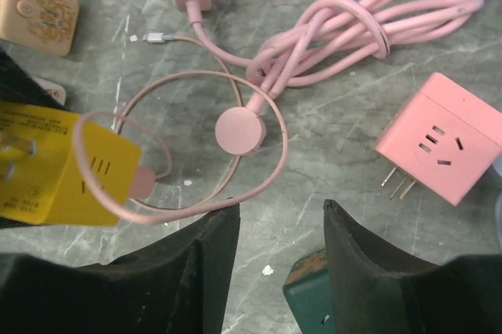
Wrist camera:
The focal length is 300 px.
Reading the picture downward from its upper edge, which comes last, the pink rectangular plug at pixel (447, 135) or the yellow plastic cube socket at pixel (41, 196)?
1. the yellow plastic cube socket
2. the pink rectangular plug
1

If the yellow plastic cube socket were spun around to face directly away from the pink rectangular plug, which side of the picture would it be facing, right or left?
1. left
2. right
1

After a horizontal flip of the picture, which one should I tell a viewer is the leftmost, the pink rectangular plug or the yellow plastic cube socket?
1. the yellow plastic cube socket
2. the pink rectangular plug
2

